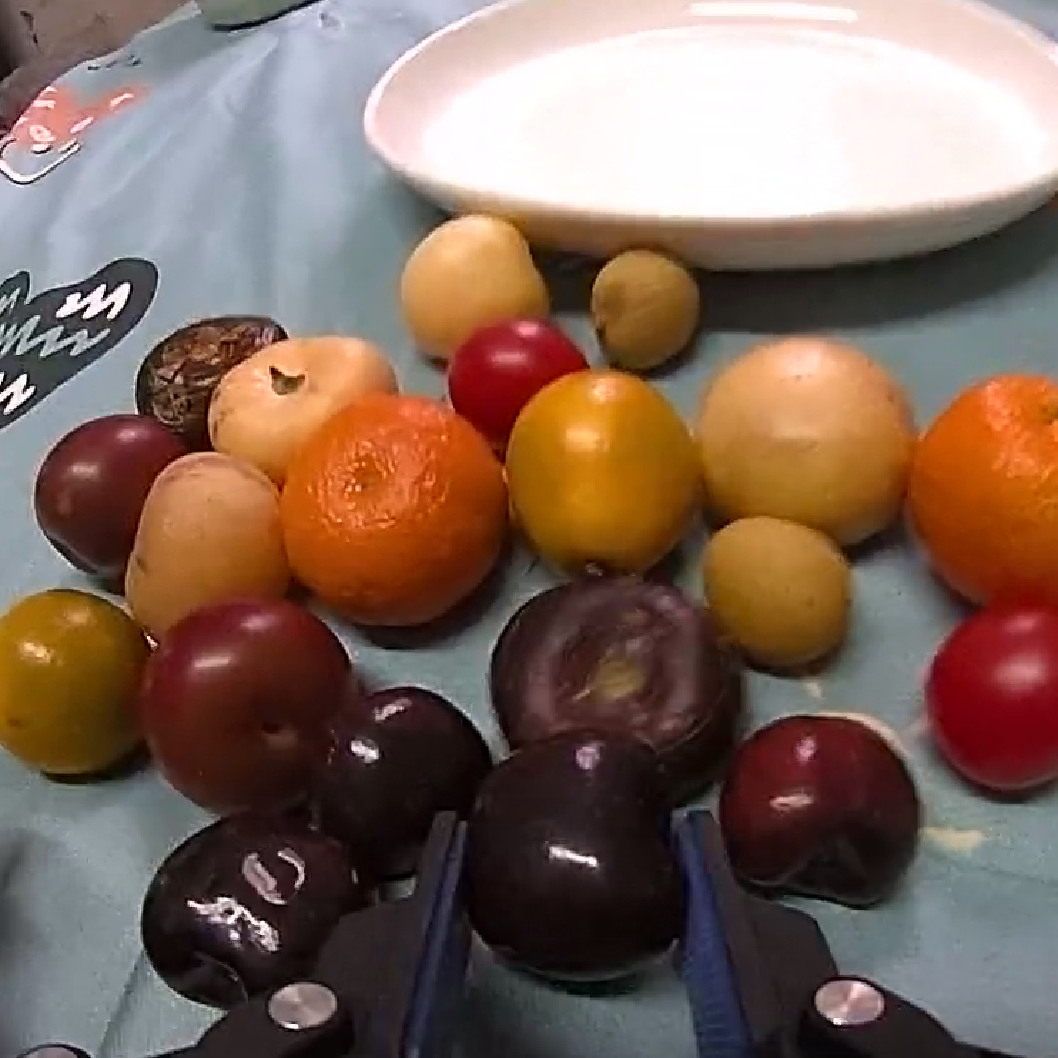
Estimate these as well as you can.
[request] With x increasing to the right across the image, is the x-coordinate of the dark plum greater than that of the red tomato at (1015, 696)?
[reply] no
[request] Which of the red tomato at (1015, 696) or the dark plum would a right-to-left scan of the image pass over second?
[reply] the dark plum
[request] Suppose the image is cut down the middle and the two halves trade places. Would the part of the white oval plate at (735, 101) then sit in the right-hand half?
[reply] no
